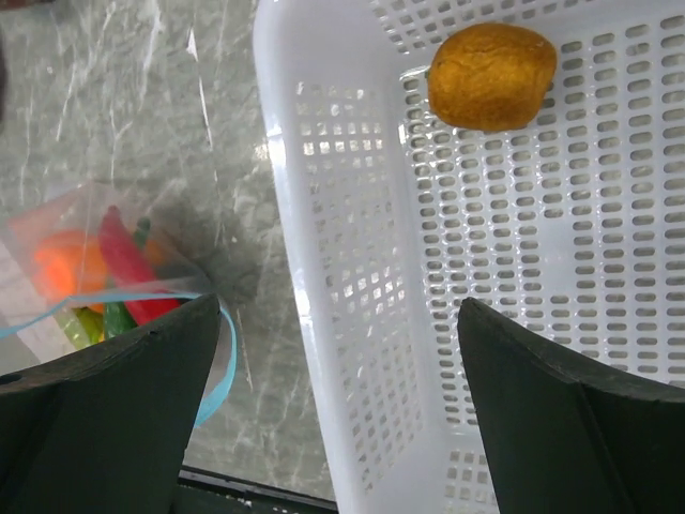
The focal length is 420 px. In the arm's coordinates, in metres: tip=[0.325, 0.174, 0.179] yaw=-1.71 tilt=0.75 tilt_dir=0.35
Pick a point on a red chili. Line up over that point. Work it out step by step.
Red chili: pixel (130, 268)
Where the gripper would land: (437, 232)
Error right in the picture ≈ -0.207 m
Error up in the picture ≈ -0.029 m
Picture right, in the arm's axes = (cos(yaw), sin(yaw)) = (cos(-1.71), sin(-1.71)) = (-0.139, -0.990)
Picture up, in the arm's axes = (-sin(yaw), cos(yaw)) = (0.990, -0.139)
Move = error right × picture right + error up × picture up = -0.207 × (-0.139, -0.990) + (-0.029) × (0.990, -0.139) = (0.000, 0.209) m
New position = tip + move = (0.325, 0.174) + (0.000, 0.209) = (0.325, 0.383) m
Distance to move = √(0.000² + 0.209²) = 0.209 m
Lined up before moving (within 0.02 m)? 0.209 ≥ 0.02, so no
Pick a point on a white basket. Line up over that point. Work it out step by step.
White basket: pixel (550, 220)
Where the gripper would land: (437, 232)
Error right in the picture ≈ 0.071 m
Error up in the picture ≈ 0.013 m
Picture right, in the arm's axes = (cos(yaw), sin(yaw)) = (cos(-1.71), sin(-1.71)) = (-0.139, -0.990)
Picture up, in the arm's axes = (-sin(yaw), cos(yaw)) = (0.990, -0.139)
Move = error right × picture right + error up × picture up = 0.071 × (-0.139, -0.990) + 0.013 × (0.990, -0.139) = (0.003, -0.072) m
New position = tip + move = (0.325, 0.174) + (0.003, -0.072) = (0.328, 0.102) m
Distance to move = √(0.003² + (-0.072)²) = 0.072 m
Lined up before moving (within 0.02 m)? 0.072 ≥ 0.02, so no
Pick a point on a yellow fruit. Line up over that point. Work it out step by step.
Yellow fruit: pixel (493, 70)
Where the gripper would land: (437, 232)
Error right in the picture ≈ 0.035 m
Error up in the picture ≈ 0.095 m
Picture right, in the arm's axes = (cos(yaw), sin(yaw)) = (cos(-1.71), sin(-1.71)) = (-0.139, -0.990)
Picture up, in the arm's axes = (-sin(yaw), cos(yaw)) = (0.990, -0.139)
Move = error right × picture right + error up × picture up = 0.035 × (-0.139, -0.990) + 0.095 × (0.990, -0.139) = (0.089, -0.048) m
New position = tip + move = (0.325, 0.174) + (0.089, -0.048) = (0.414, 0.126) m
Distance to move = √(0.089² + (-0.048)²) = 0.101 m
Lined up before moving (within 0.02 m)? 0.101 ≥ 0.02, so no
